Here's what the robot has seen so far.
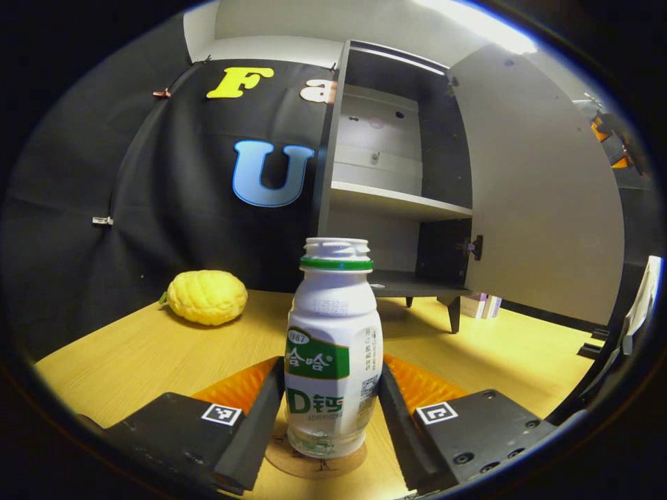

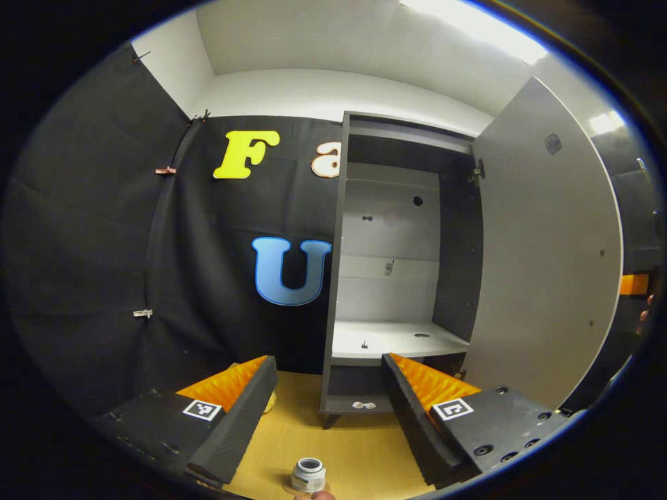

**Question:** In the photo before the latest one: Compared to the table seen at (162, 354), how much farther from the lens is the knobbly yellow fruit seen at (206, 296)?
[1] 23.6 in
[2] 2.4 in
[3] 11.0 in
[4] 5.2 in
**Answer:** 4

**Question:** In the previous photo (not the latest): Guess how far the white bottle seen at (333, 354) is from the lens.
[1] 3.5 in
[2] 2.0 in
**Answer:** 1

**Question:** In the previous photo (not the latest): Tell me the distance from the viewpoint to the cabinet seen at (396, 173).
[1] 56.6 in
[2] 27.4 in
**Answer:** 2

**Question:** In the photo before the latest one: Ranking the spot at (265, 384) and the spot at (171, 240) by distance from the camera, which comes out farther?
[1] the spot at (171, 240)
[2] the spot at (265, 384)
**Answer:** 1

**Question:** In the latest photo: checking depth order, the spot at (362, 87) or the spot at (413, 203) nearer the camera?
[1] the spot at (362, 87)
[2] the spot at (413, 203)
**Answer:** 2

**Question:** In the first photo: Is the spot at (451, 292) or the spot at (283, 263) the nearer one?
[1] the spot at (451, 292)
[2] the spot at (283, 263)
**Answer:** 1

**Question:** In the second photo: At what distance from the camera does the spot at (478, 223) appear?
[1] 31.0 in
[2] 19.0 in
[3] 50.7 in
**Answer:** 2

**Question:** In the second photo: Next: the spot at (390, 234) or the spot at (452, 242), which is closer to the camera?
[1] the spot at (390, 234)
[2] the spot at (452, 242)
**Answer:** 2

